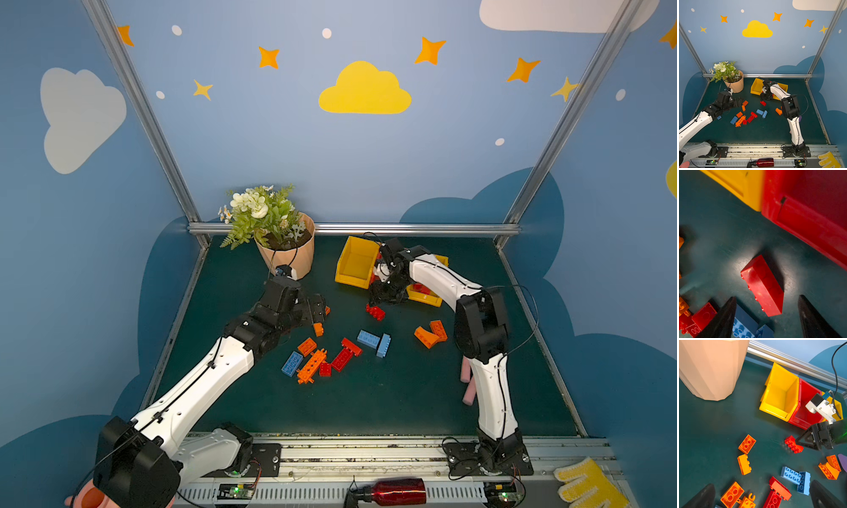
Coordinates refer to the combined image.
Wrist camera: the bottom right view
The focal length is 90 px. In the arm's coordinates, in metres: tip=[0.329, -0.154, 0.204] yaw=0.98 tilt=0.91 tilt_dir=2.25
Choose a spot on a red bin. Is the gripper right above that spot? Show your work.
Red bin: at (805, 393)
Where the gripper would land: (734, 479)
Offset right in the picture ≈ 0.278 m
Offset up in the picture ≈ 0.323 m
Picture right, in the arm's axes = (cos(yaw), sin(yaw)) = (cos(0.98), sin(0.98)) = (0.557, 0.830)
Picture up, in the arm's axes = (-sin(yaw), cos(yaw)) = (-0.830, 0.557)
Move = offset right * picture right + offset up * picture up = 0.278 * (0.557, 0.830) + 0.323 * (-0.830, 0.557) = (-0.113, 0.411) m
New position = tip + move = (0.329, -0.154) + (-0.113, 0.411) = (0.216, 0.257) m
Distance to move = sqrt((-0.113)^2 + 0.411^2) = 0.426 m
Lined up (within 0.02 m)? 0.426 >= 0.02, so no
